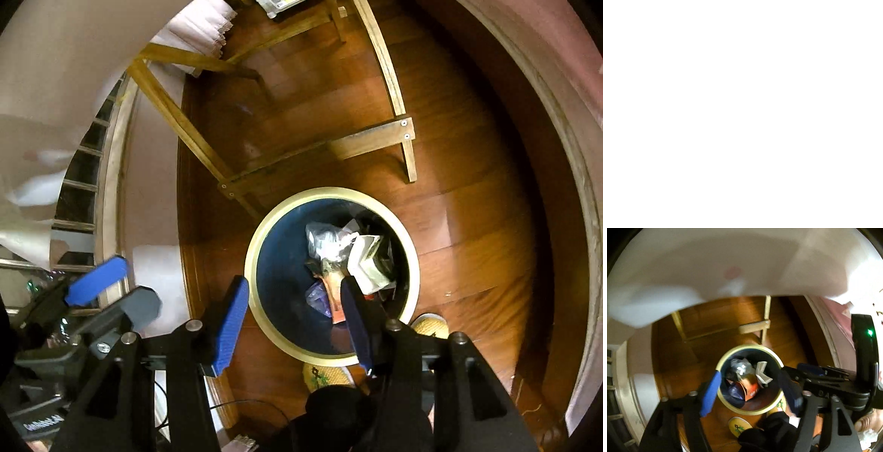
<question>depth from camera for the spot at pixel column 759, row 291</question>
<answer>8.4 cm or so.</answer>
<question>depth from camera for the orange wrapper at column 750, row 387</question>
<answer>41.5 cm or so.</answer>
<question>depth from camera for the crumpled carton at column 760, row 375</question>
<answer>42.2 cm or so.</answer>
<question>depth from camera for the white tablecloth at column 728, row 266</question>
<answer>4.7 cm or so.</answer>
<question>depth from camera for the spot at pixel column 763, row 361</question>
<answer>43.0 cm or so.</answer>
<question>depth from camera for the spot at pixel column 697, row 352</question>
<answer>53.6 cm or so.</answer>
<question>What's the z-distance of the spot at pixel column 666, row 353 from the camera?</question>
<answer>About 48.8 cm from the camera.</answer>
